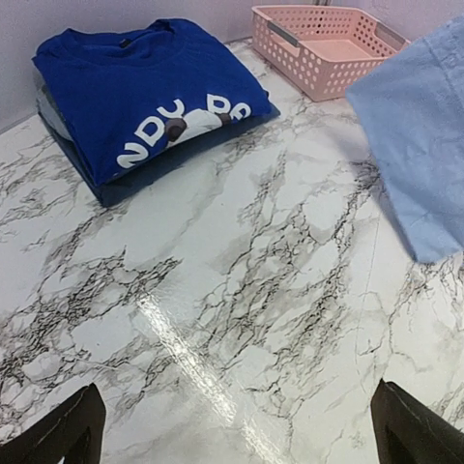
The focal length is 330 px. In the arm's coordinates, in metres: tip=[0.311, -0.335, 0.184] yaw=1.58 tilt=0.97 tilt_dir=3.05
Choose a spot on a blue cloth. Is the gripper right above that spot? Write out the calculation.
Blue cloth: at (449, 118)
Where the gripper would land: (210, 412)
Offset right in the picture ≈ 0.230 m
Offset up in the picture ≈ 0.244 m
Picture right, in the arm's axes = (cos(yaw), sin(yaw)) = (cos(1.58), sin(1.58)) = (-0.009, 1.000)
Picture up, in the arm's axes = (-sin(yaw), cos(yaw)) = (-1.000, -0.009)
Move = offset right * picture right + offset up * picture up = 0.230 * (-0.009, 1.000) + 0.244 * (-1.000, -0.009) = (-0.246, 0.228) m
Target = tip + move = (0.311, -0.335) + (-0.246, 0.228) = (0.065, -0.107) m
Distance to move = sqrt((-0.246)^2 + 0.228^2) = 0.335 m
Lined up (within 0.02 m)? 0.335 >= 0.02, so no
